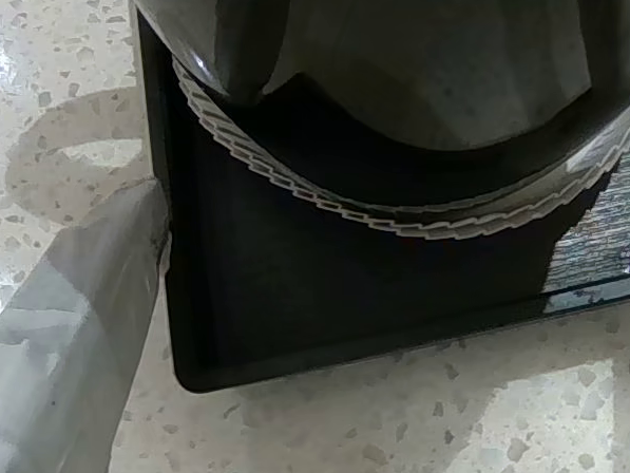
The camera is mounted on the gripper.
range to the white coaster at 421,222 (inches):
5
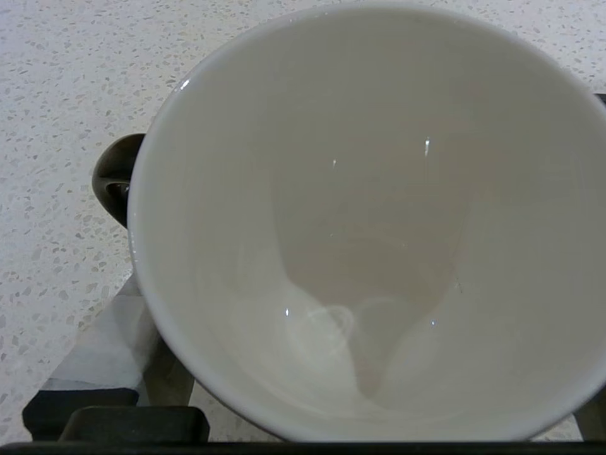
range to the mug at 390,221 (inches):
5
